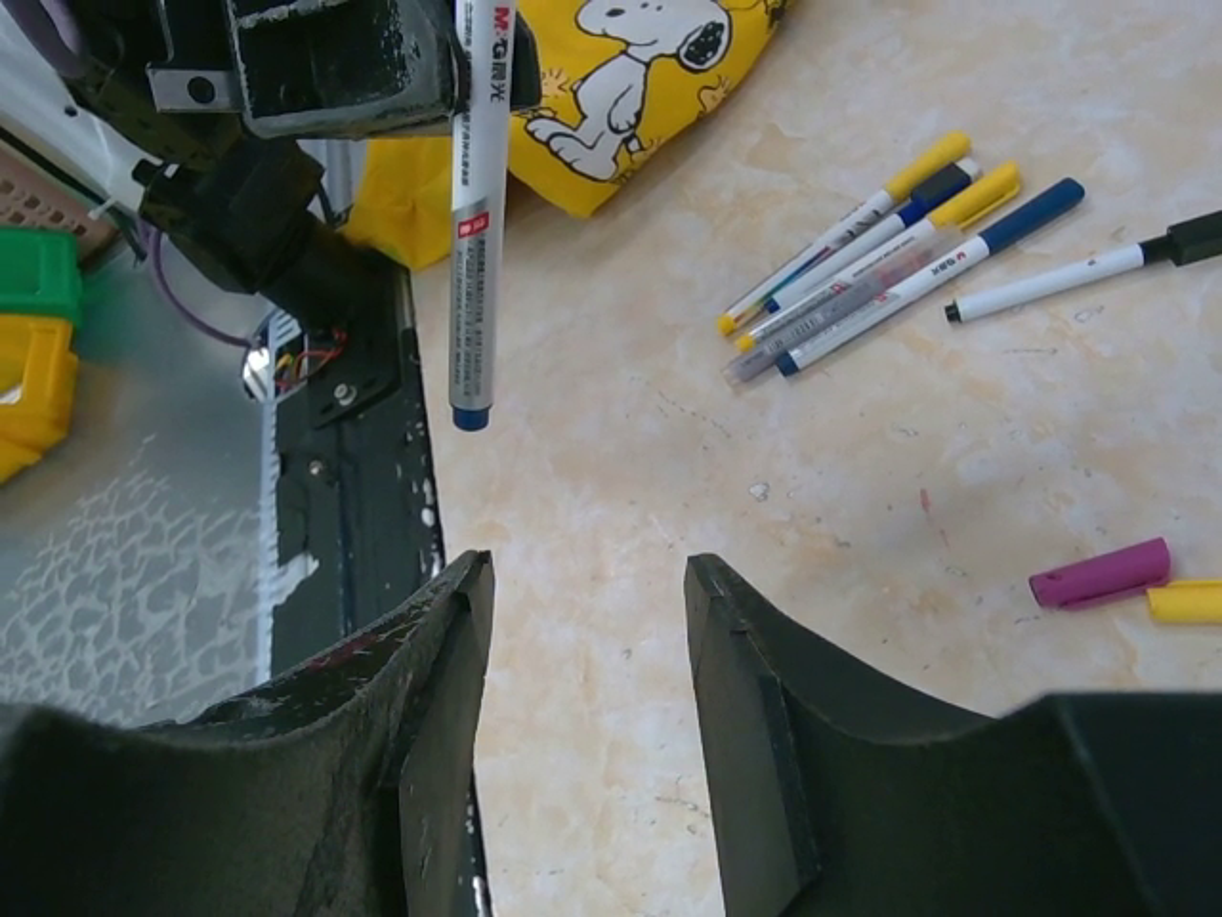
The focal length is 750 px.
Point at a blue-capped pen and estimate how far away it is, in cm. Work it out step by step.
Pixel: (1066, 191)
Edges: (781, 372), (1080, 185)
Apparent size = sqrt((1080 - 781)**2 + (372 - 185)**2) = 353 px
Physical size ~ 14.1 cm
Distance = focal length * physical size / apparent size = 750 * 14.1 / 353 = 30.0 cm
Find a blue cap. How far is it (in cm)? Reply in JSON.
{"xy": [468, 421], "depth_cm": 17.7}
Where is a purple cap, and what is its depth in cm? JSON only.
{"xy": [1117, 574], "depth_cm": 24.2}
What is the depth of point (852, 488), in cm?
30.6
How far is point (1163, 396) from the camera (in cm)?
26.6
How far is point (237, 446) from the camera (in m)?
0.519
